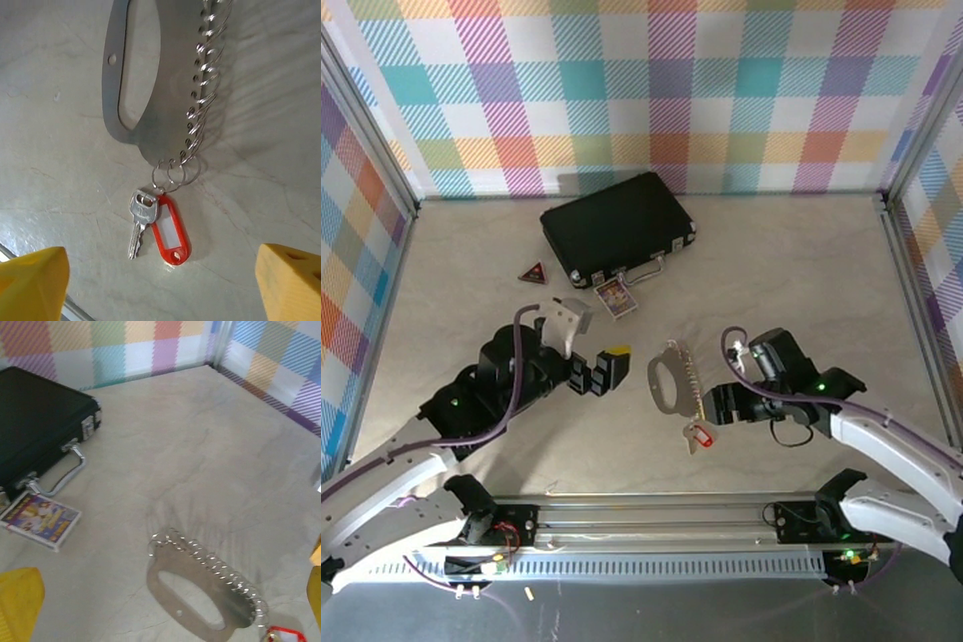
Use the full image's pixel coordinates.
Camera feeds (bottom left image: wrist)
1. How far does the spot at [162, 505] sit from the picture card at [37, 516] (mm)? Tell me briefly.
Between the picture card at [37, 516] and the spot at [162, 505], the distance is 179 mm.
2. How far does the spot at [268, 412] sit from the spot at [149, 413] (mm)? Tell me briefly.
Between the spot at [149, 413] and the spot at [268, 412], the distance is 318 mm.
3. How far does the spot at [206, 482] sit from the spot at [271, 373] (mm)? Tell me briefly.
Between the spot at [271, 373] and the spot at [206, 482], the distance is 490 mm.
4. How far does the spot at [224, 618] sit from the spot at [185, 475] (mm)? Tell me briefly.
Between the spot at [185, 475] and the spot at [224, 618], the distance is 241 mm.
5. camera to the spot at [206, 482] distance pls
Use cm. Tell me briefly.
The camera is separated from the spot at [206, 482] by 46.6 cm.
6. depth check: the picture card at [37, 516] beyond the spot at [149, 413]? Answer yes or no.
No
